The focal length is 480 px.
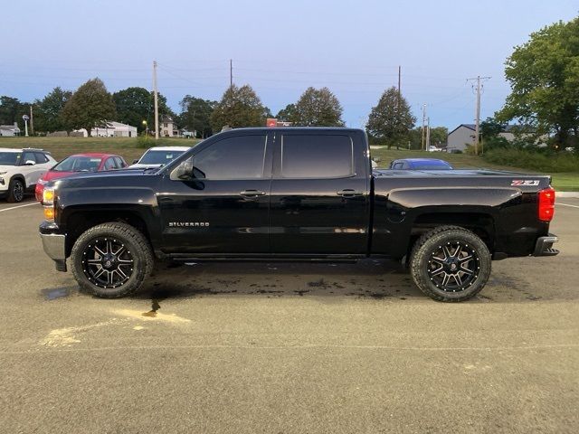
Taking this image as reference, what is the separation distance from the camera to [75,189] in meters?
5.38

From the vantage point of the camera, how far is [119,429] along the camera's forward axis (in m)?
2.91

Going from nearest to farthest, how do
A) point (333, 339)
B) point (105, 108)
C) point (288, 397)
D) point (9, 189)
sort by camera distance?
point (288, 397) → point (333, 339) → point (9, 189) → point (105, 108)

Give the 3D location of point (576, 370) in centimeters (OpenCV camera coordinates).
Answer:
(222, 118, 373)

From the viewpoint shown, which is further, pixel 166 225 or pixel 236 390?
pixel 166 225

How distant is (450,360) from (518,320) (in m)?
1.36

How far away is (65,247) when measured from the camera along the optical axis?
548 cm

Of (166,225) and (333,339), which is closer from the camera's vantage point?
(333,339)

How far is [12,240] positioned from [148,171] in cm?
475

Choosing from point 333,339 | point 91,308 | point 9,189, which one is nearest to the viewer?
point 333,339

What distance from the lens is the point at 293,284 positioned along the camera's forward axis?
6.06 metres

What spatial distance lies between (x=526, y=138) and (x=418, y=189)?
160 feet

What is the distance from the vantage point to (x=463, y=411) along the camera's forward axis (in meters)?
3.13

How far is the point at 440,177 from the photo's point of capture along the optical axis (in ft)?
17.4

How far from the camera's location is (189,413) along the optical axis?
308 cm

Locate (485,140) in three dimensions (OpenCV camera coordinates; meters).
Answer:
(25.10, -9.80, 62.00)

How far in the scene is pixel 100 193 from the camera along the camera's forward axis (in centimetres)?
534

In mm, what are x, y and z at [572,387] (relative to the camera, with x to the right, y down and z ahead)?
(2023, 1220, 3461)

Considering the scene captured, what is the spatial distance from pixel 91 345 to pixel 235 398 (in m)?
1.58

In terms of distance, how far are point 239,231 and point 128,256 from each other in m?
1.30

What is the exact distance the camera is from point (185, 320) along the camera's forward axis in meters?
4.77

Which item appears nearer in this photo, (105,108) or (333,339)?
(333,339)

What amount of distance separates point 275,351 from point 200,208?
196 cm
